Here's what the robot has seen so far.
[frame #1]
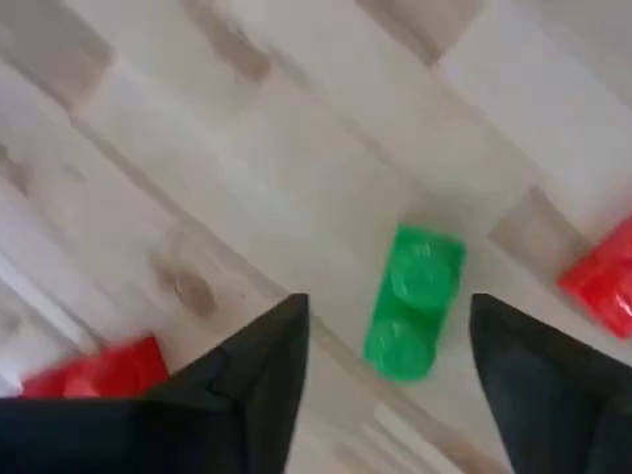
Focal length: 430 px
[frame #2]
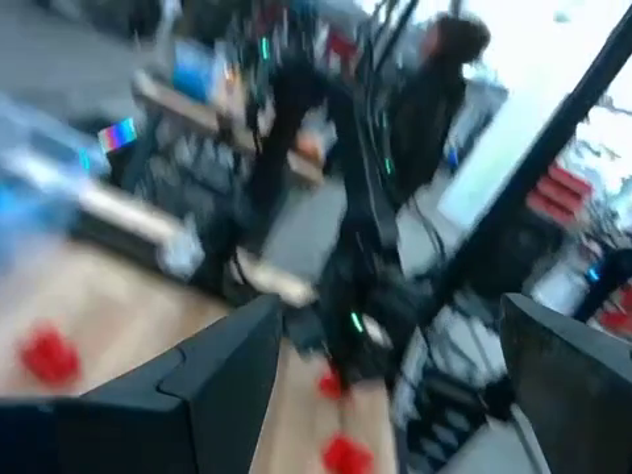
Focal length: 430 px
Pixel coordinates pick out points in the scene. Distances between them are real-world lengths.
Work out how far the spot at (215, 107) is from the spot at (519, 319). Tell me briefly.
I get 191.2 centimetres.
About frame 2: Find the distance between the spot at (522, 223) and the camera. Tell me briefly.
It's about 202.1 centimetres away.
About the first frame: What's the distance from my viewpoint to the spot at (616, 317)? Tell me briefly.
I'd estimate 15.5 centimetres.
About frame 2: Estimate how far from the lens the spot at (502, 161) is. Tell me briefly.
Roughly 474.7 centimetres.
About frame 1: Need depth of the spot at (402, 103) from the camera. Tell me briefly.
19.0 centimetres from the camera.
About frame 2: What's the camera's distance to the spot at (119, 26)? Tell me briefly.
The camera is 537.9 centimetres from the spot at (119, 26).
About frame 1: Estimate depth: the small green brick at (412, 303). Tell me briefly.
Around 16.6 centimetres.
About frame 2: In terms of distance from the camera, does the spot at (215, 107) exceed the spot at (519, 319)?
yes
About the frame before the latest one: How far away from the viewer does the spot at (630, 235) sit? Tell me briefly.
Depth: 16.6 centimetres.
